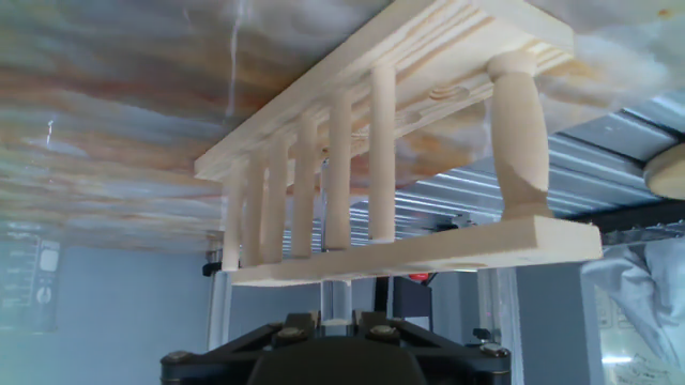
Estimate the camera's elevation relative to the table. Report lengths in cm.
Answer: The lens's height over the table is 10.2 cm.
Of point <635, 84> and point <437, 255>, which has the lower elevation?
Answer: The one that's lower is point <635, 84>.
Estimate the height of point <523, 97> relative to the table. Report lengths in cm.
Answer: Point <523, 97> is 2.7 cm above the table.
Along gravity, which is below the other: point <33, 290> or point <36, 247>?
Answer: Of point <33, 290> and point <36, 247>, point <36, 247> is lower.
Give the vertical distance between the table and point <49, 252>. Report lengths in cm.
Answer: Relative to the table, the height of point <49, 252> is 3.5 cm.
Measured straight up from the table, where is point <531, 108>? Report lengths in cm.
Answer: Relative to the table, the height of point <531, 108> is 3.1 cm.
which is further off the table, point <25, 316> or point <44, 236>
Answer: The one that's higher is point <25, 316>.
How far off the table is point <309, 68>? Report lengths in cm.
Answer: Point <309, 68> is 0.0 cm above the table.
